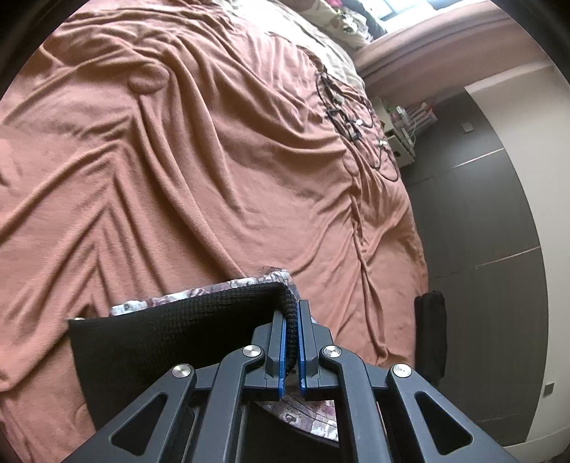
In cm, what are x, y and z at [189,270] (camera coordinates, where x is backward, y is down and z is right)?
(-19.1, 3.5, -8.7)

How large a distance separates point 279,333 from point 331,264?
0.832ft

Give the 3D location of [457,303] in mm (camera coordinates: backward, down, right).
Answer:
(-1102, 444, 1120)

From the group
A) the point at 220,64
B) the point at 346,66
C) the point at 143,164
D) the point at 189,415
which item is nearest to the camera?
the point at 189,415

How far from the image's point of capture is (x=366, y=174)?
46.3 centimetres

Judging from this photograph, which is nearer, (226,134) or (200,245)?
(200,245)

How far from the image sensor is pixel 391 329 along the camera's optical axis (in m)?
0.403

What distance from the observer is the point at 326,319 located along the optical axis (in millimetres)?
286

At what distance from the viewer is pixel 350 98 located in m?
0.594

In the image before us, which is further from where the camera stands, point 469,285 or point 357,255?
point 469,285

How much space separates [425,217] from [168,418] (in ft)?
5.448

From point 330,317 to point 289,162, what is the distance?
230 mm

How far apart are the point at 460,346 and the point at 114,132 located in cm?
178.8

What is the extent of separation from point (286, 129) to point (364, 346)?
36.9 centimetres

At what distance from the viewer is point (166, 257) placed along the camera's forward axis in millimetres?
180

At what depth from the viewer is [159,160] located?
19.7cm

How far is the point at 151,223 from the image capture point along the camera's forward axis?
0.592 ft

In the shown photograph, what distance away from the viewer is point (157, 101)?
203mm

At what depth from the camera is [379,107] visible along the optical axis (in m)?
1.215

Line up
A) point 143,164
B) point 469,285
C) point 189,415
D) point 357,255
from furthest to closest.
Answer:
point 469,285 > point 357,255 > point 143,164 > point 189,415

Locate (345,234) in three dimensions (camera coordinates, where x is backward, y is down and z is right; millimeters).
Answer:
(-384, 5, 104)

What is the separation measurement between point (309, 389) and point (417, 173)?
68.02 inches

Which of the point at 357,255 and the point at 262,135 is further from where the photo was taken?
the point at 357,255
